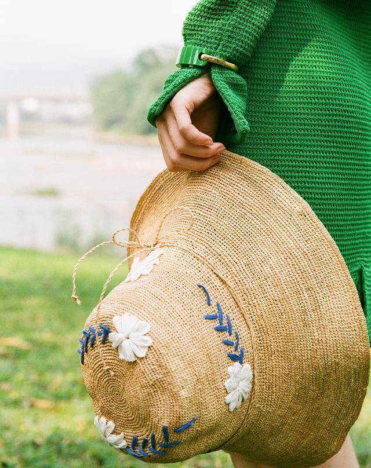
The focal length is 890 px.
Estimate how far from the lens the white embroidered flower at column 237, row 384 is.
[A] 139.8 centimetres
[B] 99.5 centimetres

[B]

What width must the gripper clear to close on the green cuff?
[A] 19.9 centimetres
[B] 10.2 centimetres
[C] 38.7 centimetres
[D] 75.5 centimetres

[B]

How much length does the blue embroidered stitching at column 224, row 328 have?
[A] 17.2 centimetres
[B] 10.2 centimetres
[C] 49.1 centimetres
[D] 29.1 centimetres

[B]

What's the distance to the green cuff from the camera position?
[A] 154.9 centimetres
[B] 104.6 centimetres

[B]

